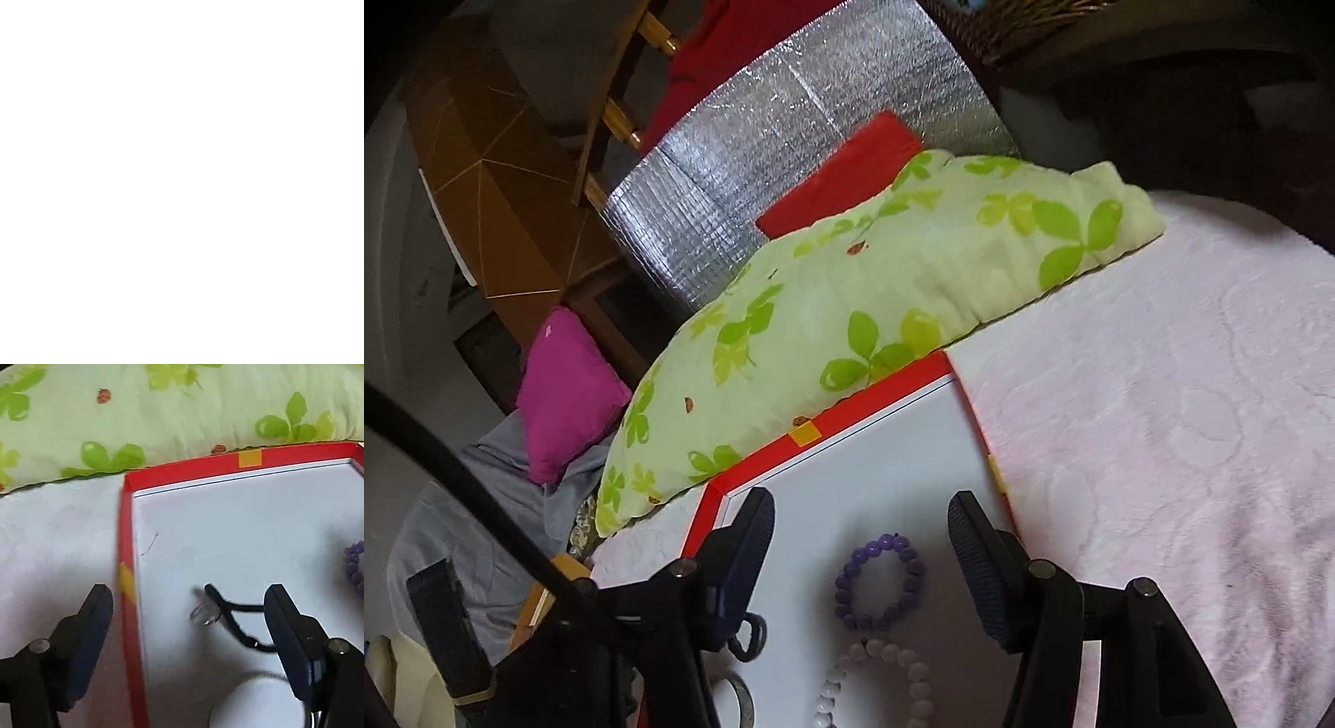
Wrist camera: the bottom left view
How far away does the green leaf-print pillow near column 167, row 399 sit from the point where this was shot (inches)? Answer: ~11.3in
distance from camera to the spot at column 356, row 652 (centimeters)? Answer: ~7.3cm
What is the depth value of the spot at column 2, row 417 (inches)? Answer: ~11.1in
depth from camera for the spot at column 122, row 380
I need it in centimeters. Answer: ~28.5cm
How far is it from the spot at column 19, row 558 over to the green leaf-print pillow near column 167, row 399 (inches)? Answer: ~8.9in
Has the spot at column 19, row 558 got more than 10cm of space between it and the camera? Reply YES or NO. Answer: YES
